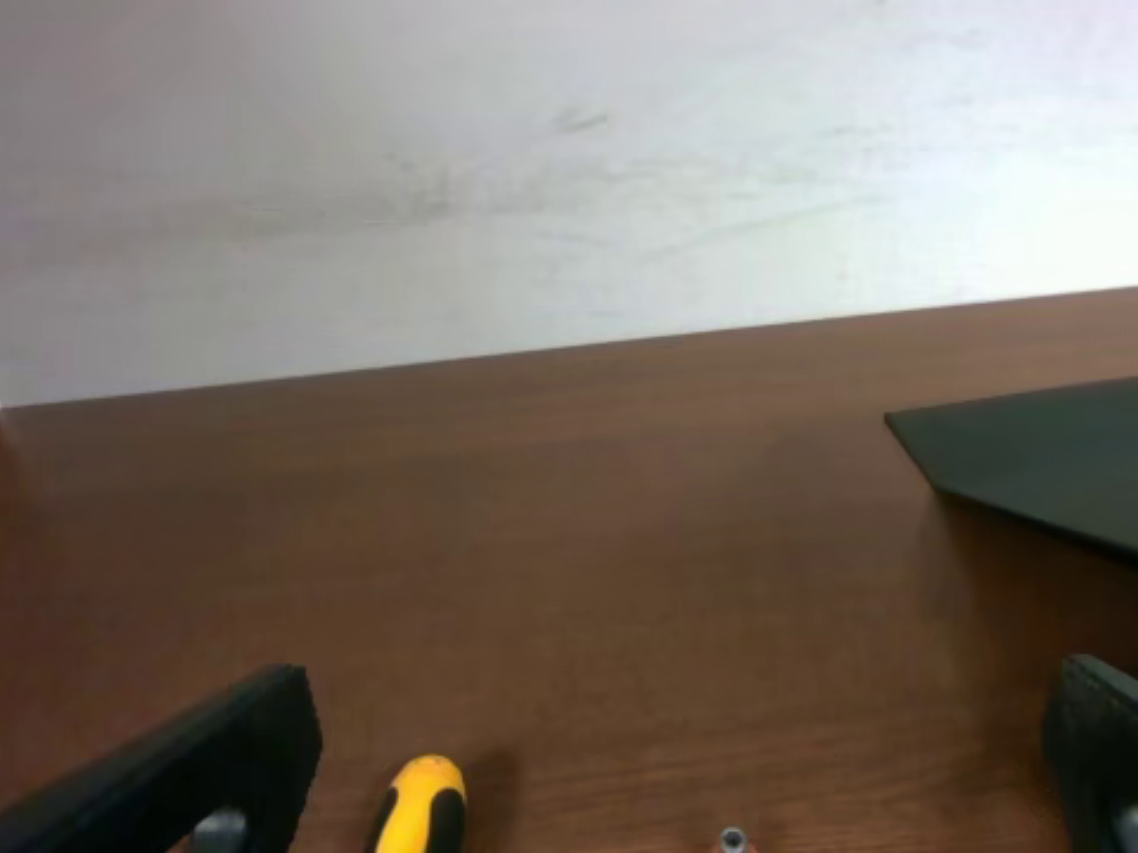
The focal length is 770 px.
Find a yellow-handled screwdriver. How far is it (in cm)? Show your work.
Location: (423, 818)
Edge pixels: (382, 804), (465, 804)
Size in pixels = 465 - 382 = 83 px
True size ≈ 2.6 cm
Distance = focal length · true size / size in pixels = 770 · 2.6 / 83 = 24.1 cm
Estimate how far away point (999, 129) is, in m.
0.577
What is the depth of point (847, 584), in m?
0.359
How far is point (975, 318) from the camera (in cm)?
61.9
